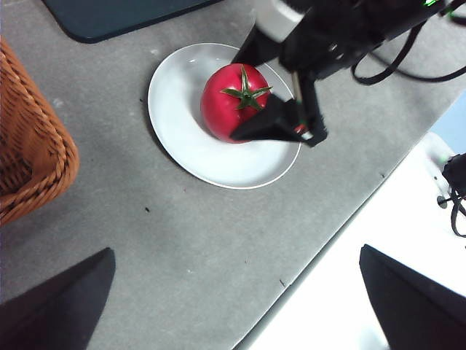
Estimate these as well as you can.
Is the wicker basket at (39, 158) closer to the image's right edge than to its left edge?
no
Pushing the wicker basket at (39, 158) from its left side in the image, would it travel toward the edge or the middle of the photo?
the middle
